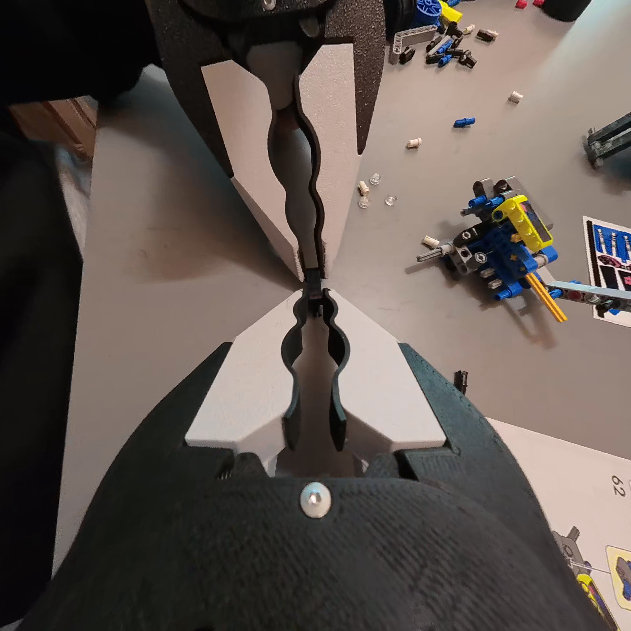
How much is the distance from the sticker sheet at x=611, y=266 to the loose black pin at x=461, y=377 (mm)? 151
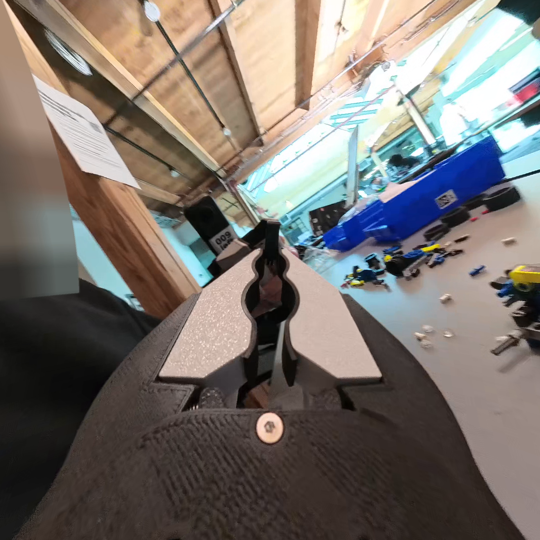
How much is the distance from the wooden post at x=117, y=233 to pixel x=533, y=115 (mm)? 2615
